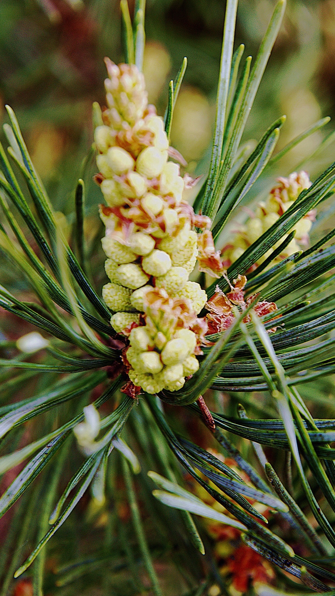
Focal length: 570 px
(1) What's the depth to the male pine cone cluster at (146,238) in metres?
Solution: Approximately 0.077m
(2) Find the distance between pixel (122,309) and the camera. Report lengths in metres.
Solution: Approximately 0.082m
(3) Estimate how far from the lens pixel (122,155) is. Report lengths in metres.
Solution: Approximately 0.074m
(4) How far away from the viewer does pixel (241,299) sit in metres?
Solution: Approximately 0.084m
(5) How far from pixel (184,259) is the male pine cone cluster at (146,238) in metres?
Solution: Approximately 0.007m
(6) depth from camera for pixel (184,259)
Report lengths in metres.
Solution: Approximately 0.080m
(7) How far would I have to move to get from pixel (122,155) to pixel (241,299) in a straight line in metres?
Solution: Approximately 0.027m
